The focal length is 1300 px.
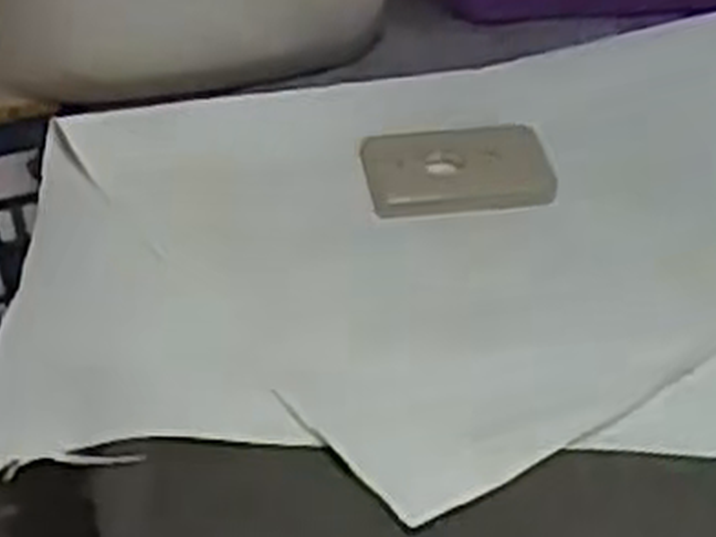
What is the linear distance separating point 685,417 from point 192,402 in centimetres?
16.8

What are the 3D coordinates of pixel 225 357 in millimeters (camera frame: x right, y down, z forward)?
(-47, 32, 471)

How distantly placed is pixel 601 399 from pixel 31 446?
194mm

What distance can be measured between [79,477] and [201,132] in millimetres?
195

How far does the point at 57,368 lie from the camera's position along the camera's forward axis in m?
0.462

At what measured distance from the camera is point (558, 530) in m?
0.407

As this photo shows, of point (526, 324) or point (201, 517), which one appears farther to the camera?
point (526, 324)

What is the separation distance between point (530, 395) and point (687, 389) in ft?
0.181

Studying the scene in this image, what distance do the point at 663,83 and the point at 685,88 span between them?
1.1 centimetres

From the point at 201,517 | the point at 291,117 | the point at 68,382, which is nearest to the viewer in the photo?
the point at 201,517

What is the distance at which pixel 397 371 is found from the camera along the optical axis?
0.453 m

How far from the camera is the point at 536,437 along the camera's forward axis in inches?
17.04

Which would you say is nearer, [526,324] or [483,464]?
[483,464]

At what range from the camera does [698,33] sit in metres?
0.598

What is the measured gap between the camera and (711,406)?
0.444 meters

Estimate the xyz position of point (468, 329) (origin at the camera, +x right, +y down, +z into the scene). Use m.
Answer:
(0.040, 0.022, 0.473)

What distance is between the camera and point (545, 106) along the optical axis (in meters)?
0.579

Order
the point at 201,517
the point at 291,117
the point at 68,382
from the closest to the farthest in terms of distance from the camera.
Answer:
the point at 201,517
the point at 68,382
the point at 291,117

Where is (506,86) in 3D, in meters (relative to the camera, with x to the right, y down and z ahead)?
(0.068, -0.083, 0.589)

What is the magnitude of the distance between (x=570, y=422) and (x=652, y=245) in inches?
4.03

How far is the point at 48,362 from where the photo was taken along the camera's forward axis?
1.523ft

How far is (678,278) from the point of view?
493 mm
